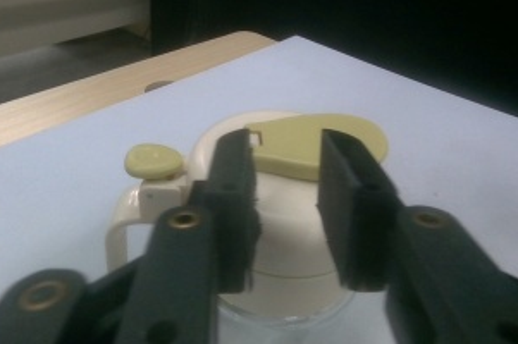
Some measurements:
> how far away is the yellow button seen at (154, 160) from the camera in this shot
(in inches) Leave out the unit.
5.5
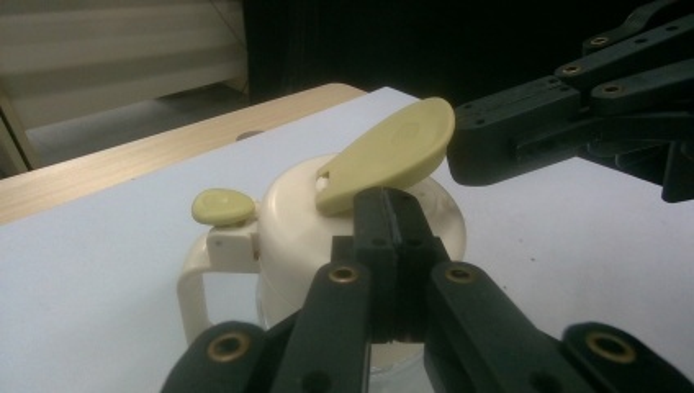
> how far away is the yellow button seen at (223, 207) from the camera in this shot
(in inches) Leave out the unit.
5.0
